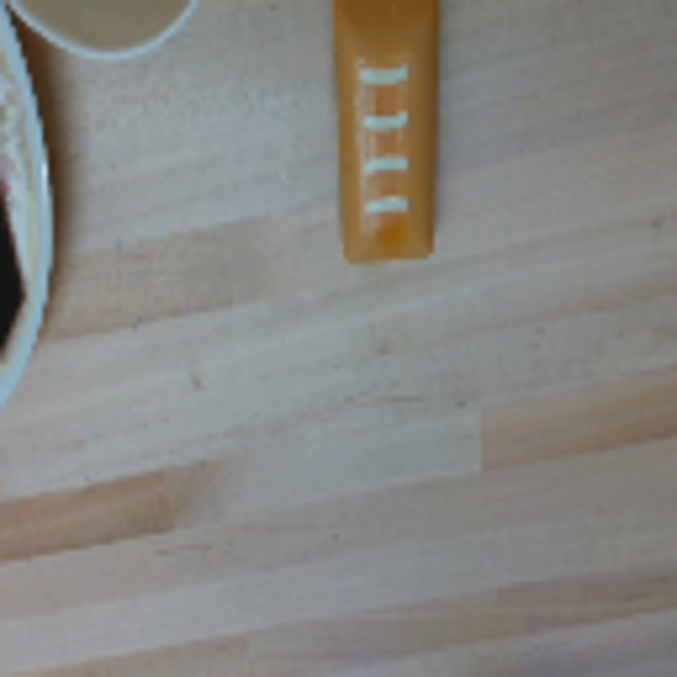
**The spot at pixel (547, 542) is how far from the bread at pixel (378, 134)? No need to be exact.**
0.23m.

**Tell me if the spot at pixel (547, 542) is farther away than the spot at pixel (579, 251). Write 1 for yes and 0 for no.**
1

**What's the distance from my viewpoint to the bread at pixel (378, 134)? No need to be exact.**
0.30m.

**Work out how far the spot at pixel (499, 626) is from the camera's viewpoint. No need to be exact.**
0.44m.

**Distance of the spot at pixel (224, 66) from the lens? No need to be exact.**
0.32m.

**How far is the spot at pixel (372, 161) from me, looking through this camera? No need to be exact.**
0.31m.

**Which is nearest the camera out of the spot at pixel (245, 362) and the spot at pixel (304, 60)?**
The spot at pixel (304, 60).

